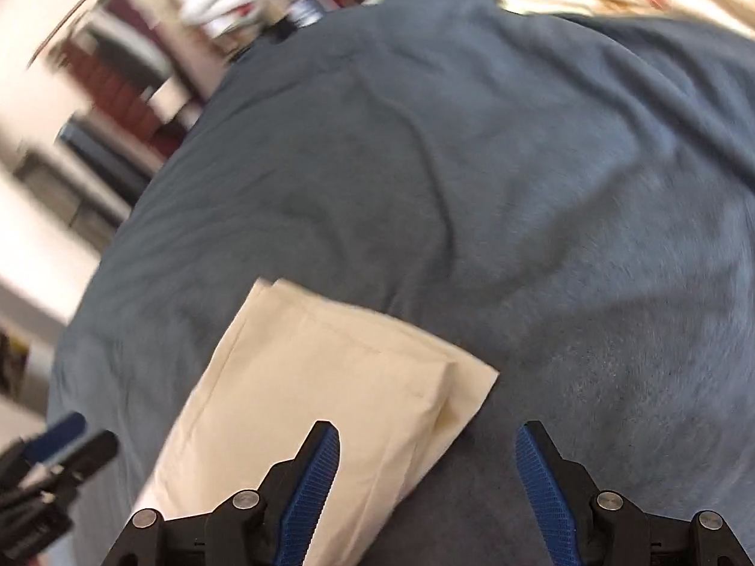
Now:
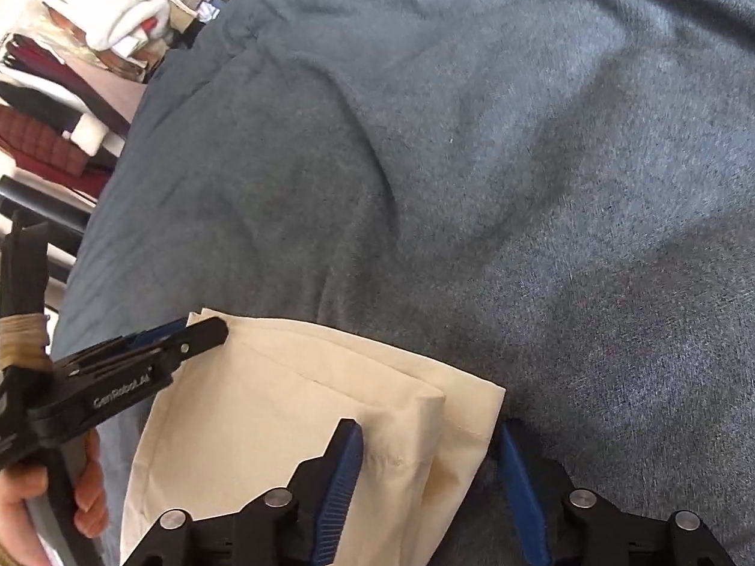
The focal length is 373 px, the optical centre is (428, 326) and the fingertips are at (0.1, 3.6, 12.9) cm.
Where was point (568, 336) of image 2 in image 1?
[541, 347]
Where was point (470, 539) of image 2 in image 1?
[460, 465]
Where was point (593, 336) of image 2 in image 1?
[556, 349]
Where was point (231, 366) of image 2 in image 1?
[298, 333]
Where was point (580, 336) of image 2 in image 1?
[549, 348]
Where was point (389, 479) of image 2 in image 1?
[410, 407]
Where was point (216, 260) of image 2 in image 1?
[302, 252]
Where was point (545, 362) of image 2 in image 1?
[524, 361]
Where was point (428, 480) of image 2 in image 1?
[439, 415]
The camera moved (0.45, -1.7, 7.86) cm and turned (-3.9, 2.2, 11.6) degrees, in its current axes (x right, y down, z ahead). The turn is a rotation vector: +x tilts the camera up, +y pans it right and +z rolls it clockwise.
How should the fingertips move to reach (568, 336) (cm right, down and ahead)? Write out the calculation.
Match in image 1: (541, 347)
Lens distortion: small
Without the rotation = (541, 347) rotated by (3.9, -2.2, -11.6) degrees = (525, 300)
Parallax in x = 525 - 568 = -43 px
Pixels from centre = 525 - 428 = 97 px
Depth = (focal length · move right - pixels from centre · move ahead) / parallax = (373 · 0.45 - 97 · 7.86) / (-43) = (167.85 - 762.42) / (-43) = -594.57 / (-43) = 13.8 cm
Right of the camera ≈ 5.5 cm
Down from the camera ≈ 0.4 cm
From the fingertips = (right, down, depth) - fingertips = (5.5, 0.4, 13.8) - (0.1, 3.6, 12.9) = (5.4, -3.2, 0.9) cm
Would the fingertips close on that exact spot? no
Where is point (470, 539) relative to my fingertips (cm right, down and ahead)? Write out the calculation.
Match in image 1: (460, 465)
Lens distortion: too large to triangulate
Depth by eye ≈ 12.1 cm
Right of the camera ≈ 1.6 cm
Down from the camera ≈ 7.8 cm
From the fingertips = (right, down, depth) - fingertips = (1.6, 7.8, 12.1) - (0.1, 3.6, 12.9) = (1.5, 4.2, -0.8) cm
Would the fingertips close on that exact spot? no
